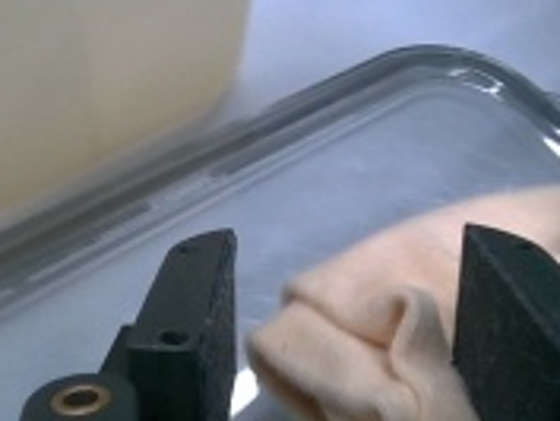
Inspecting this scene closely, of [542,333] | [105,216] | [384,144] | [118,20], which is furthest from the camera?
[384,144]

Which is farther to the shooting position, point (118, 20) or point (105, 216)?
point (105, 216)

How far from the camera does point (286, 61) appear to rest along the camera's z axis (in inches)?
7.76

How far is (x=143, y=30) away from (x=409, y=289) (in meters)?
0.078

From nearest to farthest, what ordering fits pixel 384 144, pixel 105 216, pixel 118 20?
pixel 118 20, pixel 105 216, pixel 384 144

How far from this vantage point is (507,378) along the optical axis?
0.078m

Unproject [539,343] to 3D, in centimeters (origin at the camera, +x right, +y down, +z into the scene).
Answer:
(2.7, 1.4, 7.0)

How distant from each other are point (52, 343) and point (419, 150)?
0.336ft

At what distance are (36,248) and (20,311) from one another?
15mm

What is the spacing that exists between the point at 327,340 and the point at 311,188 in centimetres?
7.2

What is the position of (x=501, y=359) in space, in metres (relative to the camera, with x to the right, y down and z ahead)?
(0.026, 0.017, 0.080)

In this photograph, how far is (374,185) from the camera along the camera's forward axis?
0.173 metres

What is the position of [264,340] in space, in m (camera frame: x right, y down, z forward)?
(-0.002, 0.020, 0.106)

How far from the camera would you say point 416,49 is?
200 mm

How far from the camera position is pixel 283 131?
0.179 m

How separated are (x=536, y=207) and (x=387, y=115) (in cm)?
7.3

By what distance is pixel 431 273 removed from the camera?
0.368 ft

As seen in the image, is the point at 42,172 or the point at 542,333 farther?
the point at 42,172

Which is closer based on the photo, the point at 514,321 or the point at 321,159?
the point at 514,321

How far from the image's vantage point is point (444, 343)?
0.335 feet

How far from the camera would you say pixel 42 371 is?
0.136 metres

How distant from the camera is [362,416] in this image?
0.098 metres

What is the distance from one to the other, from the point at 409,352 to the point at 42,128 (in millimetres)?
89
